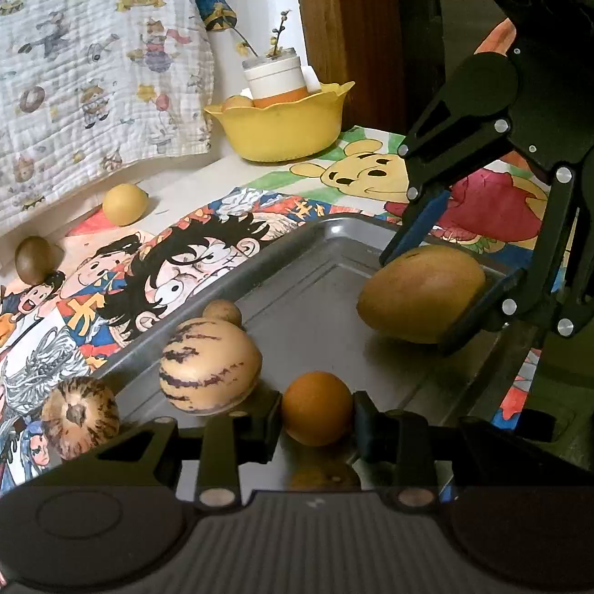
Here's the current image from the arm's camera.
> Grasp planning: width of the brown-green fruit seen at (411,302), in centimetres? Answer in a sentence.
To grasp the brown-green fruit seen at (411,302), the gripper must open about 6.1 centimetres.
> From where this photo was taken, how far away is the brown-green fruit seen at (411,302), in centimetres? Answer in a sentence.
The distance from the camera to the brown-green fruit seen at (411,302) is 16.6 centimetres.
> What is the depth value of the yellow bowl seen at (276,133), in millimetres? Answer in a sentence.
The yellow bowl seen at (276,133) appears at a camera distance of 398 millimetres.
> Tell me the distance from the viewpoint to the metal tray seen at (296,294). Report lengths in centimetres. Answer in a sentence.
The estimated depth of the metal tray seen at (296,294) from the camera is 24.5 centimetres.
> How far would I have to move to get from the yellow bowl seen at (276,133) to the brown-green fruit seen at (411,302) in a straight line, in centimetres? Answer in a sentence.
From the yellow bowl seen at (276,133) to the brown-green fruit seen at (411,302) it is 34.5 centimetres.
